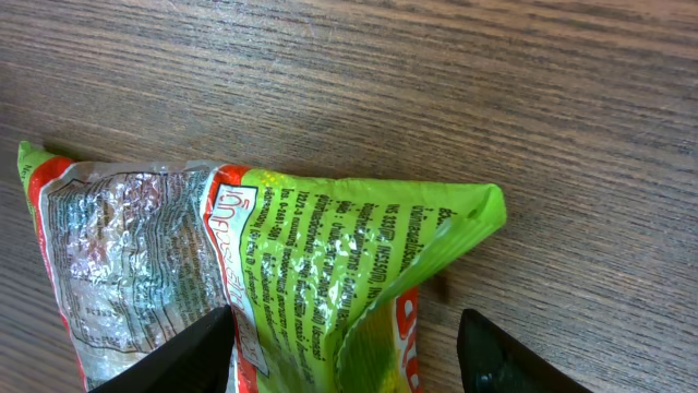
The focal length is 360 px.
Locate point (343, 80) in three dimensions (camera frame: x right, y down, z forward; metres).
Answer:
(-0.001, -0.031, 0.095)

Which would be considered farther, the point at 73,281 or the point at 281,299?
the point at 73,281

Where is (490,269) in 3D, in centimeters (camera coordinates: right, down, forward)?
(4.0, 2.1, 9.9)

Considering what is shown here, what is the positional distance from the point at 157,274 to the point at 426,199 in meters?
0.077

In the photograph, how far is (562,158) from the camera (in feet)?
0.282

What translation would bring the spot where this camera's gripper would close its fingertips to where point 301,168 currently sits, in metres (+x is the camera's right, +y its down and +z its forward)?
(-0.013, -0.043, 0.011)

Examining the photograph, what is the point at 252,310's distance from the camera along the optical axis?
84mm

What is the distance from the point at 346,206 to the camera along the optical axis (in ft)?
0.252

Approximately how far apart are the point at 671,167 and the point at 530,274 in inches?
1.58

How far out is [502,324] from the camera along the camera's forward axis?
102 mm

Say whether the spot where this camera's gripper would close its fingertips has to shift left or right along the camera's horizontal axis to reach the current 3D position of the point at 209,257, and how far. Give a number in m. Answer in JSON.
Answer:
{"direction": "left", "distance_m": 0.036}

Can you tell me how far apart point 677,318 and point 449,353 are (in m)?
0.058

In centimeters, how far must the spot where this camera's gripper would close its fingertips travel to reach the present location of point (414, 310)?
2.3

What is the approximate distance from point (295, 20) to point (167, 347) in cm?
8.4

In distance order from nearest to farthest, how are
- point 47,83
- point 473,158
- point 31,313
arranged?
point 473,158 < point 47,83 < point 31,313

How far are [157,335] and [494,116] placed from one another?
113mm

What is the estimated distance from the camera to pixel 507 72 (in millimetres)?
84

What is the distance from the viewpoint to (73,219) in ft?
0.341

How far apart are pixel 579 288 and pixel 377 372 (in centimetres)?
5.8

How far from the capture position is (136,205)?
9.9cm

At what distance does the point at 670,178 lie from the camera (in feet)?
0.265

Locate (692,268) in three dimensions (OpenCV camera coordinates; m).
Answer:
(0.084, 0.017, 0.085)

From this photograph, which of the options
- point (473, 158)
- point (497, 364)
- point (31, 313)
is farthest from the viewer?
point (31, 313)

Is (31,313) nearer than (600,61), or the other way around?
(600,61)

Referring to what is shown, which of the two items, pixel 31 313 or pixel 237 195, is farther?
pixel 31 313

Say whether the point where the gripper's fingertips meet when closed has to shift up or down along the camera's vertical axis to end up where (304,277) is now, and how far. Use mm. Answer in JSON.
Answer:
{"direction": "up", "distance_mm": 17}

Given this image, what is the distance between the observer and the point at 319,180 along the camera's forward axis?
85 millimetres
